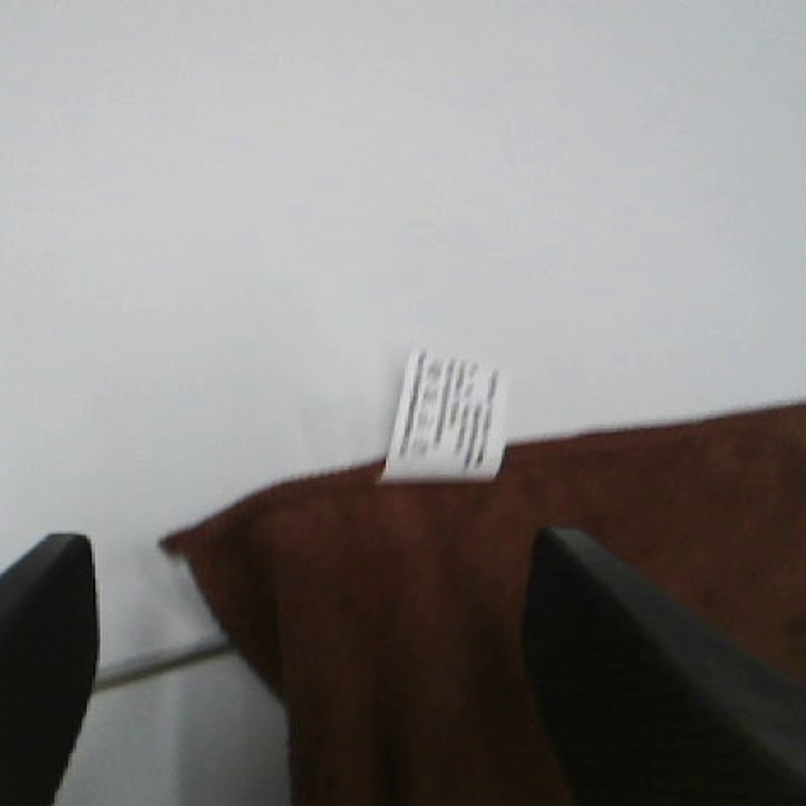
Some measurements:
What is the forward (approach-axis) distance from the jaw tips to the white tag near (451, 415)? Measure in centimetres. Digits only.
8.3
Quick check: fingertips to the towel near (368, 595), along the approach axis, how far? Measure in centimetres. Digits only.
5.6
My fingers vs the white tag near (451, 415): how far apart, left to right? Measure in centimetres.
right: 3.5
